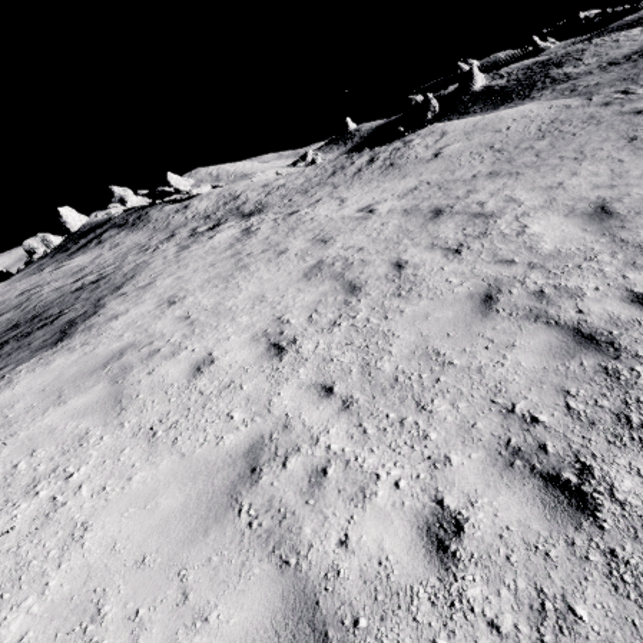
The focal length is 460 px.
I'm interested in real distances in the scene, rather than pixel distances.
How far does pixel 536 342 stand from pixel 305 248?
24.0ft

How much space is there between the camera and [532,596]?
297 cm

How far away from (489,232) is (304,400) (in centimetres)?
577

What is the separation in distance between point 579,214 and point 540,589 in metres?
7.80

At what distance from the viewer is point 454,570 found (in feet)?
10.7

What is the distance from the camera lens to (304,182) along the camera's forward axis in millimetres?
25916

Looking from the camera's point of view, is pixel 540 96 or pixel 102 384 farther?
pixel 540 96

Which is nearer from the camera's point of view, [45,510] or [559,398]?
[559,398]

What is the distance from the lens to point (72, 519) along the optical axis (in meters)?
4.61

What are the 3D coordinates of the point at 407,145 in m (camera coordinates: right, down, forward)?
(4.88, -9.90, 25.10)

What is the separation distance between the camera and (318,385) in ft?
18.6

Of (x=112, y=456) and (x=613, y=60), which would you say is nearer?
(x=112, y=456)

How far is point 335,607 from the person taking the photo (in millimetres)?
3221

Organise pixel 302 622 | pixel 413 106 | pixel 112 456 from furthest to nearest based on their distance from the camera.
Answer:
pixel 413 106
pixel 112 456
pixel 302 622

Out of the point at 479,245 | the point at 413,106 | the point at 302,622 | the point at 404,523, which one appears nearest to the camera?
the point at 302,622

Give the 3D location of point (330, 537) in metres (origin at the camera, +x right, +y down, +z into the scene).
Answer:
(0.08, 1.72, 3.72)

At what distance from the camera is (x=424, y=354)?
5733 millimetres

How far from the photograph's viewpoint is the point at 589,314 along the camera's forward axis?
5.49 metres

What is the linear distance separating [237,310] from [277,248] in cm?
445

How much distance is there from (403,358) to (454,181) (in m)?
11.0

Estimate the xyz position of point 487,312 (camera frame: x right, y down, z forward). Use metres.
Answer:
(2.32, -0.13, 6.17)

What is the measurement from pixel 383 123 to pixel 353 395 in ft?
266

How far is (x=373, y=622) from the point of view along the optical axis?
307cm
